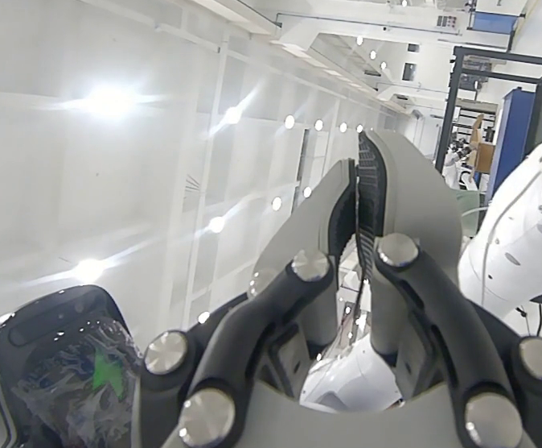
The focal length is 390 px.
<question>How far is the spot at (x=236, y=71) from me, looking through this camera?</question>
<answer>4761 millimetres</answer>
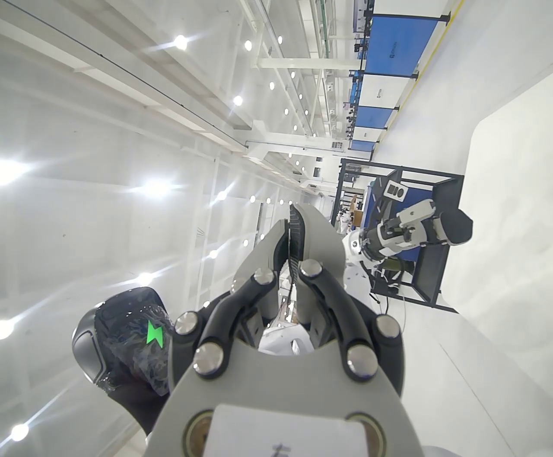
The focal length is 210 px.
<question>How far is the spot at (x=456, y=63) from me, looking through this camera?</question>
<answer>2320 millimetres</answer>
